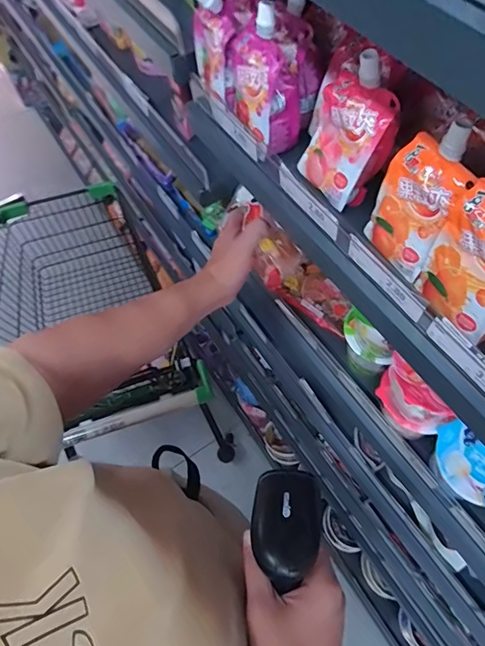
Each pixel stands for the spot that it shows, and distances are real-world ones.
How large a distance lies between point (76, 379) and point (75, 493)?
19.8 centimetres

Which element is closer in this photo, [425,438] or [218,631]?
[218,631]

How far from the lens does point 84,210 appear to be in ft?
4.711

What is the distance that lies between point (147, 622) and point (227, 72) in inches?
21.02

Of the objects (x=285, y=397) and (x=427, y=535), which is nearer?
(x=427, y=535)

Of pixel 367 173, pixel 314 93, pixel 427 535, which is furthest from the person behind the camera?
pixel 427 535

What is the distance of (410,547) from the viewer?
2.957ft

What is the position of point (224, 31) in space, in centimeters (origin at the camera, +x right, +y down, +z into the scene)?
(-2.0, -31.8, 47.8)

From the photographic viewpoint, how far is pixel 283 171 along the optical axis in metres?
0.479

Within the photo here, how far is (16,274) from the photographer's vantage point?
52.92 inches

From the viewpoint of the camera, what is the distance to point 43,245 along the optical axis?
4.813 ft

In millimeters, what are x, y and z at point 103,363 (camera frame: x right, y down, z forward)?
(-162, 47, 513)

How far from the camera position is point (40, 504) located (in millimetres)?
295

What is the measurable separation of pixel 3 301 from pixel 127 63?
0.703 metres

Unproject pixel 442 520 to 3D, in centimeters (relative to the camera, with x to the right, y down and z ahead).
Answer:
(33.1, 32.6, 70.9)

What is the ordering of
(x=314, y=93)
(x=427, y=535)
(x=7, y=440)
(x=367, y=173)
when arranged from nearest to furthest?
1. (x=7, y=440)
2. (x=367, y=173)
3. (x=314, y=93)
4. (x=427, y=535)

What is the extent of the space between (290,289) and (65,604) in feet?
1.849

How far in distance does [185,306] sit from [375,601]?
4.054 feet

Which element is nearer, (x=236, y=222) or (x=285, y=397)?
(x=236, y=222)

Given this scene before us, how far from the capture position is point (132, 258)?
162.3 cm

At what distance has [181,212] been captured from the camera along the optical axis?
105.5cm

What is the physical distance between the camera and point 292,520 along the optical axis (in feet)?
1.307

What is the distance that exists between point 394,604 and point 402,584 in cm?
23.0
